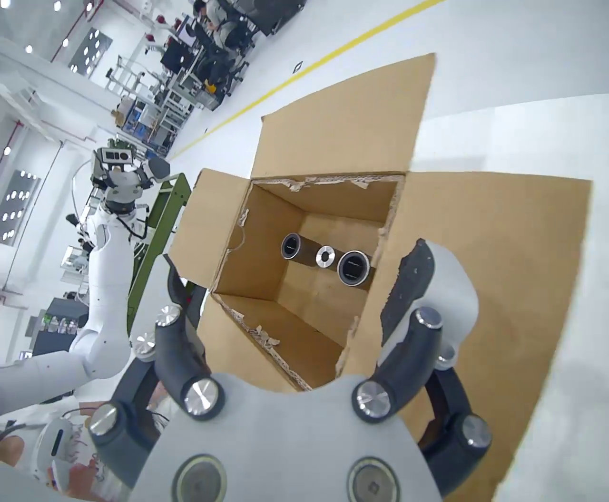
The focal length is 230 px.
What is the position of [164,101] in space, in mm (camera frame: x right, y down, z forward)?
(-2500, -2604, 4142)

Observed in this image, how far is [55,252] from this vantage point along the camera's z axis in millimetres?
4758

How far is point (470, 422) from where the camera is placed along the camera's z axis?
0.061 m

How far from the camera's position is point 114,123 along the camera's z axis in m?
4.553

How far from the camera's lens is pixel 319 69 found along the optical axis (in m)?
1.902

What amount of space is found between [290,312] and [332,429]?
42.8 centimetres

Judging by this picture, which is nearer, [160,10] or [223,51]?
[223,51]

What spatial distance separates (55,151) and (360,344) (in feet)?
24.025

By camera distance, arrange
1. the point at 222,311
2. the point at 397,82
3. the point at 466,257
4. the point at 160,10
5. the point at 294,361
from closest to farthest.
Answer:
the point at 466,257
the point at 397,82
the point at 294,361
the point at 222,311
the point at 160,10

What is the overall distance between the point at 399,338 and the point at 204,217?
17.21 inches

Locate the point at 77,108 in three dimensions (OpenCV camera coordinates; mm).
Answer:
(-4345, -2609, 4139)

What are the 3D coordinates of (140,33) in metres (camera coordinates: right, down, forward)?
(-3.533, -4.654, 4.698)

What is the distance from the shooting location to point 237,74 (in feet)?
11.317

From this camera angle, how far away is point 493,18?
93.2 cm

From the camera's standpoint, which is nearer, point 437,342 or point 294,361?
point 437,342

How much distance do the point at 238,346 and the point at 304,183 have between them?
0.808 ft

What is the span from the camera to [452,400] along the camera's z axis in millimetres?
70

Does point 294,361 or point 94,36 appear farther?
point 94,36

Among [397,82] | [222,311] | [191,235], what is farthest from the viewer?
[191,235]

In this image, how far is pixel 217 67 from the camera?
10.646ft

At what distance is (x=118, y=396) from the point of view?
0.209 feet

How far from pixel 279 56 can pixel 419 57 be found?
318.0cm

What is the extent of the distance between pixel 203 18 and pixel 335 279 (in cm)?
450.3
